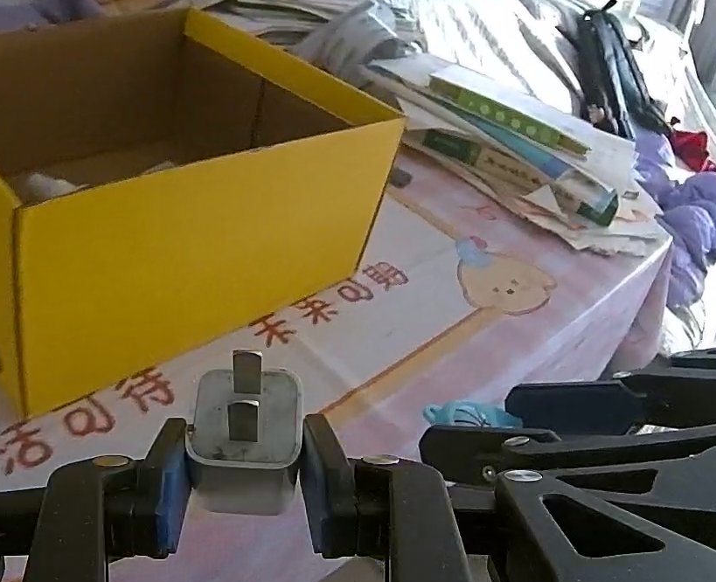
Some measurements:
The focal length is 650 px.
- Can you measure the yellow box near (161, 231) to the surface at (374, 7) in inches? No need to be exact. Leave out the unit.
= 20
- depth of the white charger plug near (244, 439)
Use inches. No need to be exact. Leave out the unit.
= 5
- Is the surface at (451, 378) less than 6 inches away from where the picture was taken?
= No.
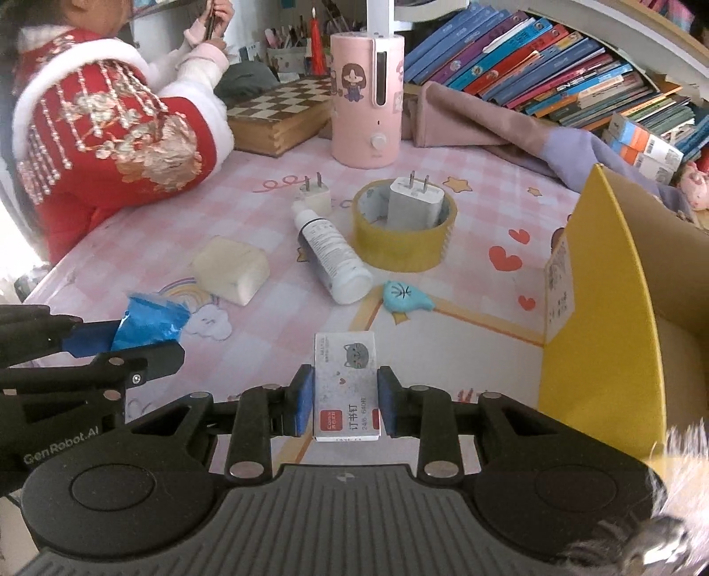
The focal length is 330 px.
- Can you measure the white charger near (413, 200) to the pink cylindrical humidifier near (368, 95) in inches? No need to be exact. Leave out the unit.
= 6
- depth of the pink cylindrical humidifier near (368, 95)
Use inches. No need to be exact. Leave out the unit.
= 12
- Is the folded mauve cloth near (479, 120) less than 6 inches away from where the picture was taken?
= No.
